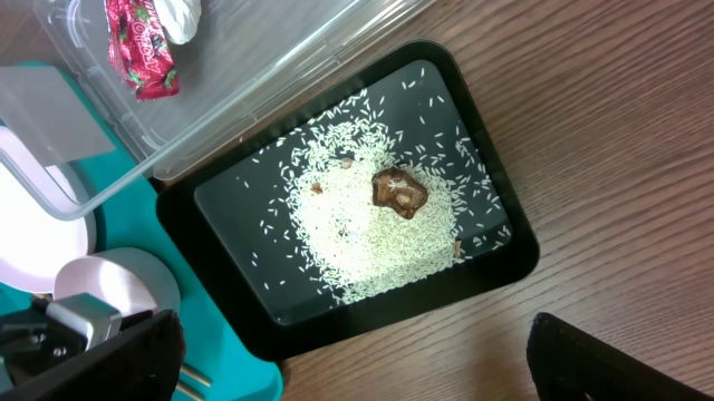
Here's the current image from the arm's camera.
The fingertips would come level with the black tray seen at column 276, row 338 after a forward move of one hundred ninety-eight millimetres.
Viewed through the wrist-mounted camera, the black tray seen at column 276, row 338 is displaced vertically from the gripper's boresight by two hundred five millimetres down.
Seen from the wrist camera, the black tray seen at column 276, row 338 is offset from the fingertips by seventy-nine millimetres to the left.
